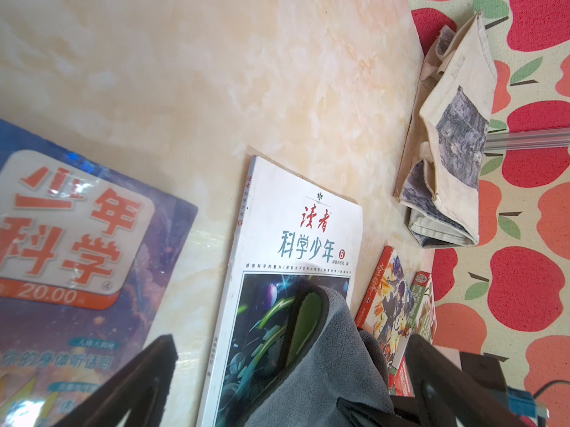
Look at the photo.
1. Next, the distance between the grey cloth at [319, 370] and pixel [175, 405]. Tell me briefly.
Close to 12.4 cm.
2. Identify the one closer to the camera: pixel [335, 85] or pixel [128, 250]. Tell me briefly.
Pixel [128, 250].
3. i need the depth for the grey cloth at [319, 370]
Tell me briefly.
Roughly 22.5 cm.
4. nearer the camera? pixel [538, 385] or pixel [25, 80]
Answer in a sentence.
The closer one is pixel [25, 80].
